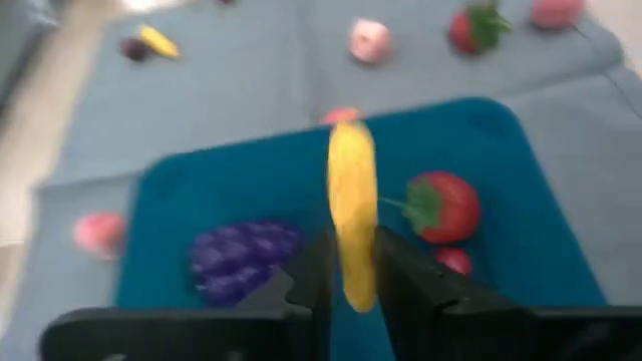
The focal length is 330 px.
fingers to the strawberry at pixel (443, 206) forward along the approach axis: 5.2 cm
left or right from the jaws to the strawberry at pixel (443, 206): Right
end effector line-up move for the yellow banana at pixel (350, 226): Left by 0.2 cm and up by 0.7 cm
